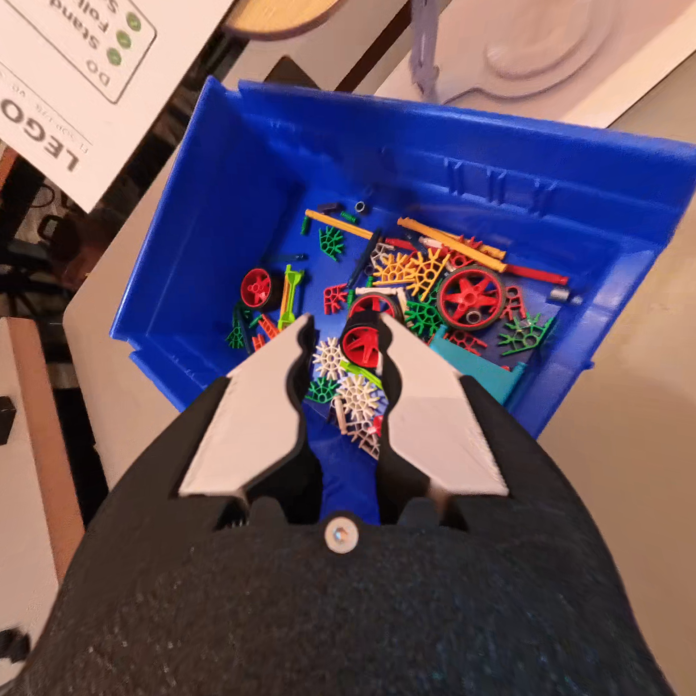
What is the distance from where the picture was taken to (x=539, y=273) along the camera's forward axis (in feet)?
0.621

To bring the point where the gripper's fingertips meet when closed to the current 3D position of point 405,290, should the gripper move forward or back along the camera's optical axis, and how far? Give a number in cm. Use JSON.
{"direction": "forward", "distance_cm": 8.1}

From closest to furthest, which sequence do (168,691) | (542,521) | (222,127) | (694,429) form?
1. (168,691)
2. (542,521)
3. (694,429)
4. (222,127)

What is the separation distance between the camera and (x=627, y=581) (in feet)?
0.553

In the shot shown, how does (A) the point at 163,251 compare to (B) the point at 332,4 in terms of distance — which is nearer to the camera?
(B) the point at 332,4

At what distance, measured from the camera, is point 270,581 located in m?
0.046

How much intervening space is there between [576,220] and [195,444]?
0.629 ft

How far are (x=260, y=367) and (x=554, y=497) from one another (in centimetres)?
8.5

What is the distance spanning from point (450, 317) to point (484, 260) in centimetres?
4.3

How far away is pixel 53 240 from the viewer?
1755 mm

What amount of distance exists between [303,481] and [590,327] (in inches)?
6.08

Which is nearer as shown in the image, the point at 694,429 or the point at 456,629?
the point at 456,629

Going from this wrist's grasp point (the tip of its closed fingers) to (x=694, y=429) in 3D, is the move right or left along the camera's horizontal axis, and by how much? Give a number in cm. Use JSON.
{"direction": "right", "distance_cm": 19.2}

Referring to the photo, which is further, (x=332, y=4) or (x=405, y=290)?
(x=405, y=290)

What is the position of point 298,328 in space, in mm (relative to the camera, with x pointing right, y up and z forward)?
(-20, 8, 118)

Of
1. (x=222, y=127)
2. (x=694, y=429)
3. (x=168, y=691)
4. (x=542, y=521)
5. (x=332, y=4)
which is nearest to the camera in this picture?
(x=168, y=691)

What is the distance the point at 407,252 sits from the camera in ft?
0.785

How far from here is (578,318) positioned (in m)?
0.148

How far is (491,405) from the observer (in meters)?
0.083

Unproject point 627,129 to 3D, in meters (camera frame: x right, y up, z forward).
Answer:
(0.177, 0.138, 0.185)

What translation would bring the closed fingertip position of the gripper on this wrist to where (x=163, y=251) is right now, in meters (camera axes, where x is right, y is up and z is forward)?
(-0.149, 0.063, 0.084)

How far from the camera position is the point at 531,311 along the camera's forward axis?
0.199m

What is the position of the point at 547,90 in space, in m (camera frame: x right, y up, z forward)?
(0.139, 0.178, 0.203)

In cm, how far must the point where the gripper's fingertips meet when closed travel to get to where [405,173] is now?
10.8

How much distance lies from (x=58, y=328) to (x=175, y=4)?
63.6cm

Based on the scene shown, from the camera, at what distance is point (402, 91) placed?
249mm

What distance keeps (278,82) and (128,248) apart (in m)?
0.301
